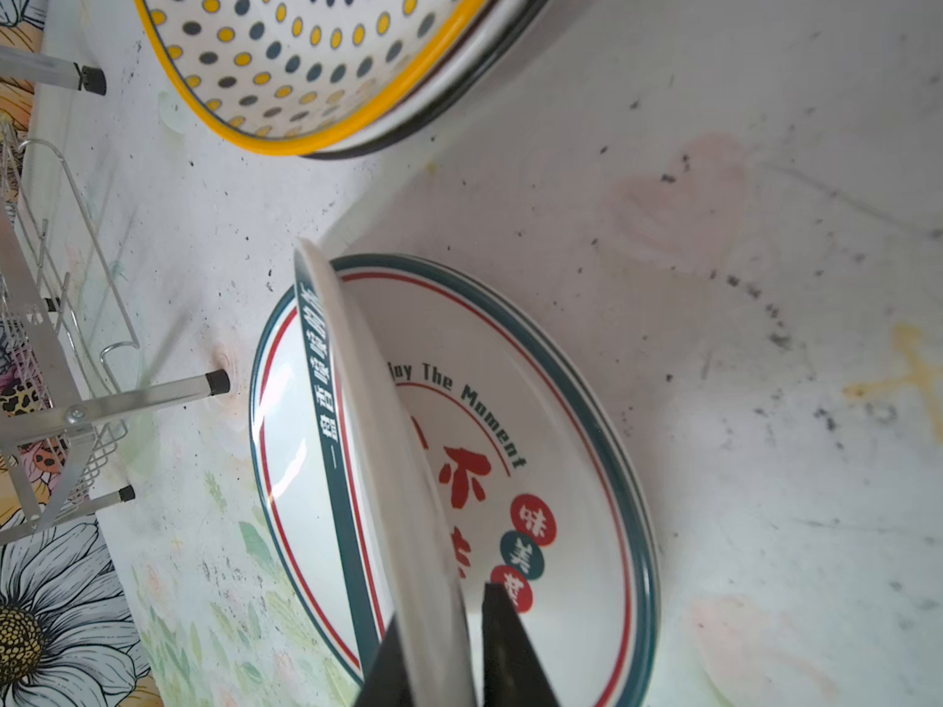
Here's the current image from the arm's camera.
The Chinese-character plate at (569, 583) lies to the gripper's right.
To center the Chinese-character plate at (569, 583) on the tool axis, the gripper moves 0.037 m to the right and 0.024 m down.
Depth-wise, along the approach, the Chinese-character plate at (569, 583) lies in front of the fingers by 0.024 m.
